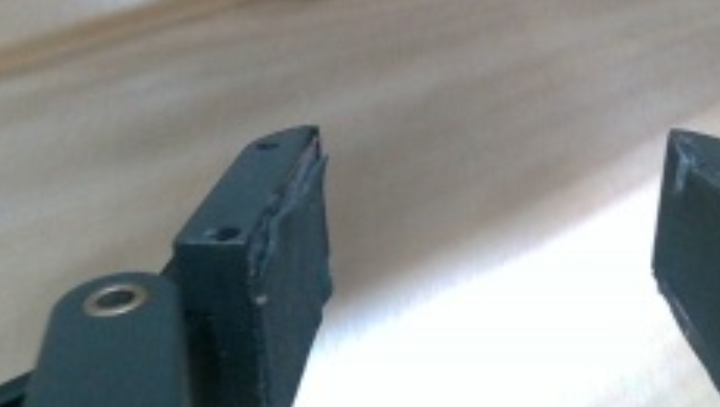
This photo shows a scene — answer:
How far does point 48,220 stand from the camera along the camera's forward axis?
0.166 m

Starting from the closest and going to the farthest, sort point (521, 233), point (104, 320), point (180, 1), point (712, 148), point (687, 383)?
point (104, 320) → point (712, 148) → point (687, 383) → point (521, 233) → point (180, 1)

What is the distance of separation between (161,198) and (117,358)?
0.344 feet

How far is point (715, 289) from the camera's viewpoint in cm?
8.9

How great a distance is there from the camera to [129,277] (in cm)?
8.1

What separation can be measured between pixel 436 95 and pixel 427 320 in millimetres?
69

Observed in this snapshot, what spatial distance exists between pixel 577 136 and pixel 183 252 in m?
0.134

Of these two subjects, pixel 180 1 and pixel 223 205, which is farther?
pixel 180 1

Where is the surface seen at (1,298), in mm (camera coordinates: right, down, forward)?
(-75, 20, 155)

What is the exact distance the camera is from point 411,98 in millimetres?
190

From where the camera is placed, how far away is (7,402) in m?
0.075

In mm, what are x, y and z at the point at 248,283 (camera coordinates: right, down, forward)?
(-12, 9, 80)

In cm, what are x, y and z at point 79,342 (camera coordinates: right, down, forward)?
(-2.7, 1.4, 7.2)

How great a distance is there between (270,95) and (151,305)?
119mm

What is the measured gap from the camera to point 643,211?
0.557ft

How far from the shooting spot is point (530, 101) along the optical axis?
190mm

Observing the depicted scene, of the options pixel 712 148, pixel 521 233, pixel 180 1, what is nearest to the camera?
pixel 712 148

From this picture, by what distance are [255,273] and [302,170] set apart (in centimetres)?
2.4

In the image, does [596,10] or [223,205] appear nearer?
[223,205]

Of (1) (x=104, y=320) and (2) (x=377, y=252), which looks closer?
(1) (x=104, y=320)

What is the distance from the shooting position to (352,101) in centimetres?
18.8

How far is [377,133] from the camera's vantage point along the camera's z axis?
183 mm

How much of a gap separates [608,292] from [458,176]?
4.8 centimetres
